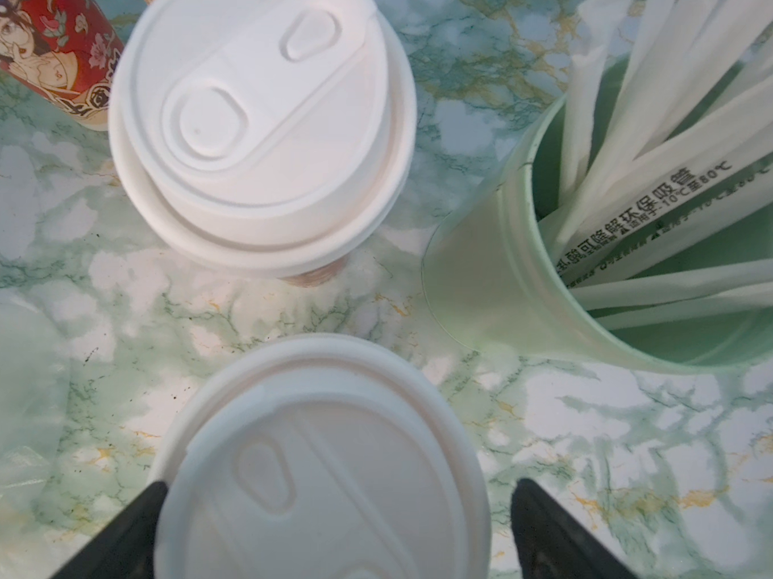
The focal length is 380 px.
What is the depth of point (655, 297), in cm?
15.8
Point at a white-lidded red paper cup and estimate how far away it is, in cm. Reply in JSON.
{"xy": [319, 547], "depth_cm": 8.4}
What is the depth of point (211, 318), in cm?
26.6
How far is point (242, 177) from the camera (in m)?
0.10
